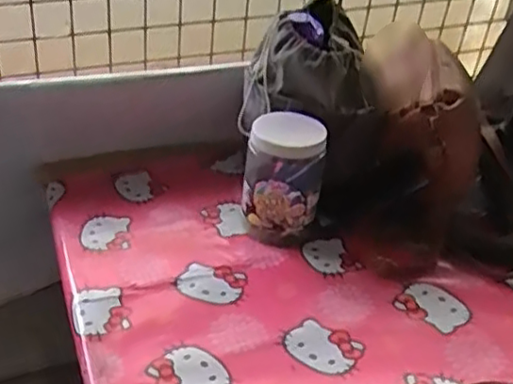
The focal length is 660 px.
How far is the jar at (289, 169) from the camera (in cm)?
89.8
